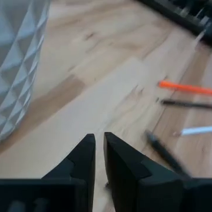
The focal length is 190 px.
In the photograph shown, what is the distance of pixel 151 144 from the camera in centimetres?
23.0

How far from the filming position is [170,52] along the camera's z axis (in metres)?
0.449

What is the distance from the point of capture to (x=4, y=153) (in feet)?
0.502

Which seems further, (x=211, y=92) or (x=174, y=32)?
(x=174, y=32)

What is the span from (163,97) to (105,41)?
15.0 cm

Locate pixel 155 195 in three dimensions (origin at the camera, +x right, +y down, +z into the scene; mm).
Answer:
(12, 22, 49)

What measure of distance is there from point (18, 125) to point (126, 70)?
205 mm

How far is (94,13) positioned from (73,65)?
8.66 inches

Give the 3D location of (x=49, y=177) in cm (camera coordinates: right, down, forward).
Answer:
(-1.7, 2.2, 5.6)

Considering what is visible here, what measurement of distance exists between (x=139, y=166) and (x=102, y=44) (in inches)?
12.22

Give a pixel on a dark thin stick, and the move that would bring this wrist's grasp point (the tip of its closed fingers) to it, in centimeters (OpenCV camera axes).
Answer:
(197, 106), offset (15.1, -2.0, 22.2)

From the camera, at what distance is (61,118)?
0.666 feet

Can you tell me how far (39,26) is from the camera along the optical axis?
4.19 inches

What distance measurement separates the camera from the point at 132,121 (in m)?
0.248

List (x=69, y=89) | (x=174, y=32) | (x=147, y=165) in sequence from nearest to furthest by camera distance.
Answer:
(x=147, y=165)
(x=69, y=89)
(x=174, y=32)

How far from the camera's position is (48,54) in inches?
10.51

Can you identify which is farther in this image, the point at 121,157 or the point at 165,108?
the point at 165,108

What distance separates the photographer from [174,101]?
1.017 feet
